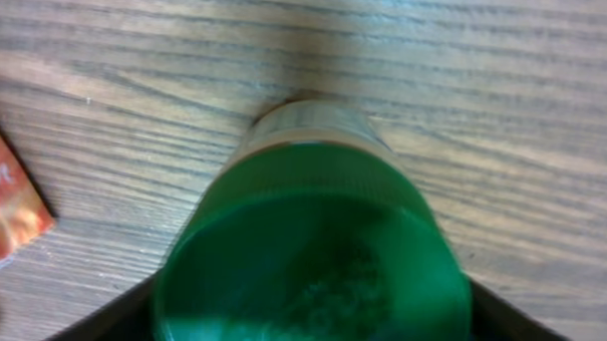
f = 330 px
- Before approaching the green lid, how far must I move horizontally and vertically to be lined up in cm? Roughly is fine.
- Left 0 cm and up 3 cm
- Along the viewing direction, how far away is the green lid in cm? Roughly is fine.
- ~6 cm
